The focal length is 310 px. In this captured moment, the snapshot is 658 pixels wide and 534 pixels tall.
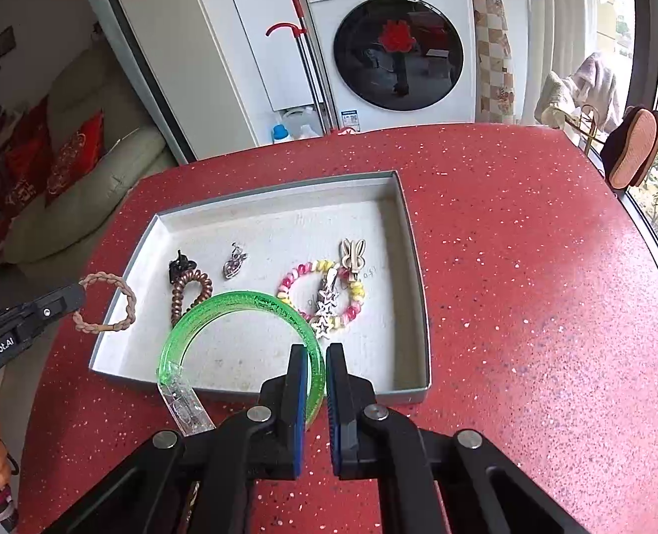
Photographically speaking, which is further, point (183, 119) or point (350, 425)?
point (183, 119)

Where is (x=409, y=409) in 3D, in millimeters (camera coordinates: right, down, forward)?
(56, 97, 189)

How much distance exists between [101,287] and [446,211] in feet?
1.462

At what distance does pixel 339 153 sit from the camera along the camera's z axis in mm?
397

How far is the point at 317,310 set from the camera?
0.246 metres

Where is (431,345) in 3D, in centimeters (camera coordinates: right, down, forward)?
(7.7, 5.8, 21.5)

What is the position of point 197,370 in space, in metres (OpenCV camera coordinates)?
(-0.111, 0.088, 0.233)

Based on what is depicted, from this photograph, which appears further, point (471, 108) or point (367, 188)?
point (471, 108)

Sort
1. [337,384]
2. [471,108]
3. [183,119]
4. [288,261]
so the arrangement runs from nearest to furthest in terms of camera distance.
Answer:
[337,384] → [288,261] → [183,119] → [471,108]

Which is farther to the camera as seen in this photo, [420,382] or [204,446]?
[420,382]

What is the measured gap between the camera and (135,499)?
43 mm

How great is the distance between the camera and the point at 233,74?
2.688 feet

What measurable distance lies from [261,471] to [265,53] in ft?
4.342

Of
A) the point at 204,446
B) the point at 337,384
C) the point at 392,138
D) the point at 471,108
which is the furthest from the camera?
the point at 471,108

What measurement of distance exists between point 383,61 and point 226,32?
0.584 meters

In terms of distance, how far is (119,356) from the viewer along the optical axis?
25.2cm

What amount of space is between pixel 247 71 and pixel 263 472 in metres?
1.263

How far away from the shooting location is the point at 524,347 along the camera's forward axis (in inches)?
7.63

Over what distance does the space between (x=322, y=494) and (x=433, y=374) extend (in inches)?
4.50

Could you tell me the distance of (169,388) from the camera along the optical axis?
12.2 cm

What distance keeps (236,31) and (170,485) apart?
4.286ft

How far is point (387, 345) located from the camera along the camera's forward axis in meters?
0.217

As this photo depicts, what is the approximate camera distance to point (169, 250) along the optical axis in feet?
1.117
